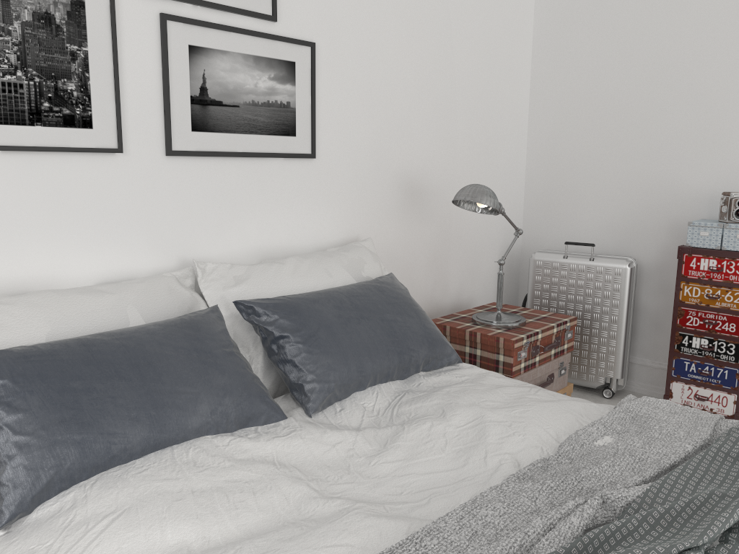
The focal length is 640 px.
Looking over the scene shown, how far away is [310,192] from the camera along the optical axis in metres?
2.84

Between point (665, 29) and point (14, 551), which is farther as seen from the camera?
point (665, 29)

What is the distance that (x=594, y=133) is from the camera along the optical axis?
386 cm

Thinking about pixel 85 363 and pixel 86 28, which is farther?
pixel 86 28

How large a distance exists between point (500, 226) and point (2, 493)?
321 cm

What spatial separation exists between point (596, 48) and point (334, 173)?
6.36 ft

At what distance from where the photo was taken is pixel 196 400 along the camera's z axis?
1.74 meters

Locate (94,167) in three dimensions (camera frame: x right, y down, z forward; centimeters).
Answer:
(-91, -36, 212)

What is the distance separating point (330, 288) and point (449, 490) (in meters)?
0.99

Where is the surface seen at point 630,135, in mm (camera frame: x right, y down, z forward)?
(1514, -819, 3715)

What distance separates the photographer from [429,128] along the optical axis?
11.2ft

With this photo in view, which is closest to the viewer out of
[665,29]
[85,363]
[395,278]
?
[85,363]

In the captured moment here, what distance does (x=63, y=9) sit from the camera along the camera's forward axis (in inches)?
78.1

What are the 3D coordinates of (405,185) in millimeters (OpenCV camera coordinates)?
(185, -473, 3313)

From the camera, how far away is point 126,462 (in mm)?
1588

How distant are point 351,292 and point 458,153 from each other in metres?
1.53

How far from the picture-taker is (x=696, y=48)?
3.43m

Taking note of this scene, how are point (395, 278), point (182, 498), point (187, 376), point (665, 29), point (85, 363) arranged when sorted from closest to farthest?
1. point (182, 498)
2. point (85, 363)
3. point (187, 376)
4. point (395, 278)
5. point (665, 29)

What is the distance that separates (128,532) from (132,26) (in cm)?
162

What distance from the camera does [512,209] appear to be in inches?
163

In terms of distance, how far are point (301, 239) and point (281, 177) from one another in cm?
30

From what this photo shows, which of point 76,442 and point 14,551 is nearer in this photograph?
point 14,551

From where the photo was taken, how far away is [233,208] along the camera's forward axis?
2548mm
